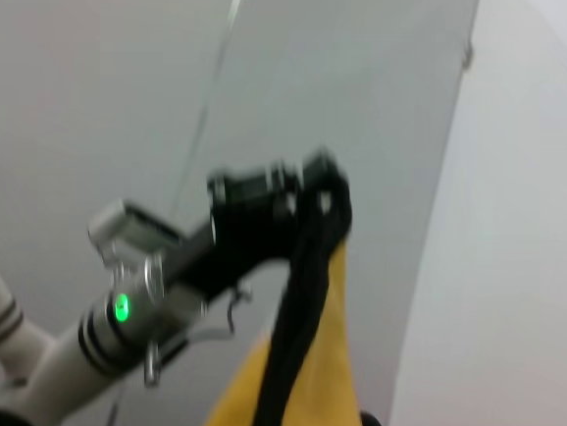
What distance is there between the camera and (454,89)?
1.02 metres

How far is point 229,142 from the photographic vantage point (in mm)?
829

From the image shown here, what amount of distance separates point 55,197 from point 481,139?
641mm

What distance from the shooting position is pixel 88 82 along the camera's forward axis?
0.76 meters

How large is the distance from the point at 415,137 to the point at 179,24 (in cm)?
41.6

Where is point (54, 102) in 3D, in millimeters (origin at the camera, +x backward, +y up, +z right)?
(-738, 135, -279)

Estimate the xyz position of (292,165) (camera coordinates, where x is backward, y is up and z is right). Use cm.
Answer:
(-87.2, 7.0, 1.4)

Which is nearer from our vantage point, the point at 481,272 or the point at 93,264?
the point at 93,264

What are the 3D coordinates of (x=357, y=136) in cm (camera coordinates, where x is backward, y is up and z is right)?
(-92.6, 11.9, 11.6)

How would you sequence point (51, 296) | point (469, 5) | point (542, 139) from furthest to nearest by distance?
point (469, 5)
point (542, 139)
point (51, 296)

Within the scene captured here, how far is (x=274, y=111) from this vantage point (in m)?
0.86

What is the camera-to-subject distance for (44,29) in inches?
29.10

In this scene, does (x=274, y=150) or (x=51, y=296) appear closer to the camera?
(x=51, y=296)

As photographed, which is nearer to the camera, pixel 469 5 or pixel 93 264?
pixel 93 264

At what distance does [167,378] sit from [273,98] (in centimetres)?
41.2

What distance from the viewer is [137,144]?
776 mm

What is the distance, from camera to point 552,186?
0.82 metres

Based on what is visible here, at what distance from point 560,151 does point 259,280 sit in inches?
17.96

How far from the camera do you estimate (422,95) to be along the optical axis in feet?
3.24

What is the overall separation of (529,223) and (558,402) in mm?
249

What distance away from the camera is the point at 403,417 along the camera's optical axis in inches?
35.02

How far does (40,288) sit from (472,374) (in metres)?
0.57

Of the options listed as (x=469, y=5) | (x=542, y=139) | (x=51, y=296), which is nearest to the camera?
(x=51, y=296)
